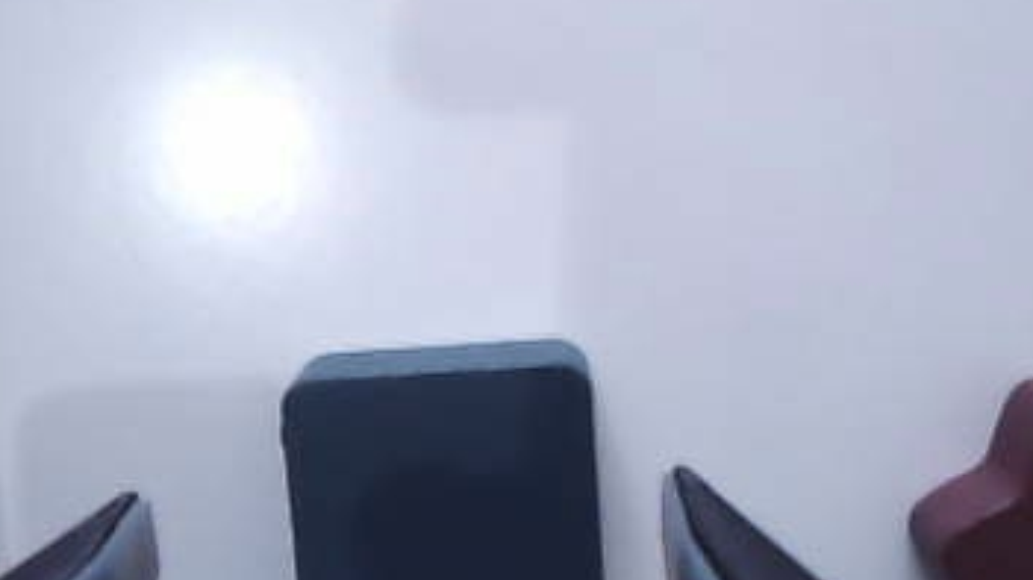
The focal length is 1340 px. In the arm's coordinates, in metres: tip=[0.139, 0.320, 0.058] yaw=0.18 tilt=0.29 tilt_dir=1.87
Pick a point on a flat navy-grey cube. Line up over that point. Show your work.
Flat navy-grey cube: pixel (442, 507)
Spot straight below the gripper: (404, 520)
Error right in the image ≈ 0.003 m
Error up in the image ≈ 0.002 m
Image right, in the arm's axes = (cos(yaw), sin(yaw)) = (cos(0.18), sin(0.18)) = (0.984, 0.179)
Image up, in the arm's axes = (-sin(yaw), cos(yaw)) = (-0.179, 0.984)
Move = error right × image right + error up × image up = 0.003 × (0.984, 0.179) + 0.002 × (-0.179, 0.984) = (0.003, 0.003) m
New position = tip + move = (0.139, 0.320) + (0.003, 0.003) = (0.142, 0.323) m
Length of the move = √(0.003² + 0.003²) = 0.004 m
Lined up to begin with (within 0.02 m)? 0.004 < 0.02, so yes
